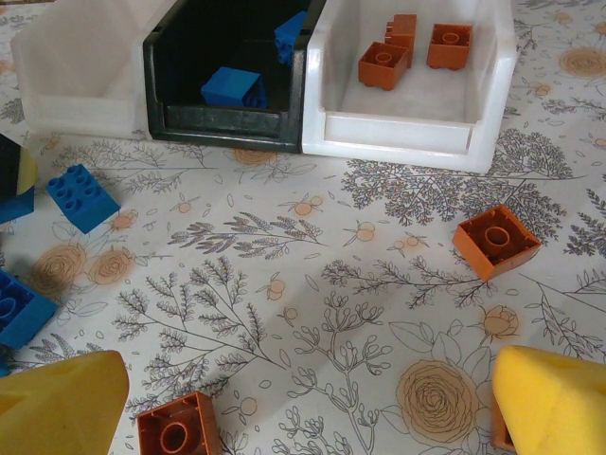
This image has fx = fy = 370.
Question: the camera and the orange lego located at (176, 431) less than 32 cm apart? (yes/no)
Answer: yes

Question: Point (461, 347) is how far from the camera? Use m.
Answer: 0.198 m

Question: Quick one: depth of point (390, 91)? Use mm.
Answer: 312 mm

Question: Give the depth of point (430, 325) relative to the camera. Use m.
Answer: 0.206 m

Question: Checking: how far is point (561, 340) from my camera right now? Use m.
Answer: 0.193 m

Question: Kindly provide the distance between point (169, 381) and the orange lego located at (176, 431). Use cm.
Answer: 3.7 cm

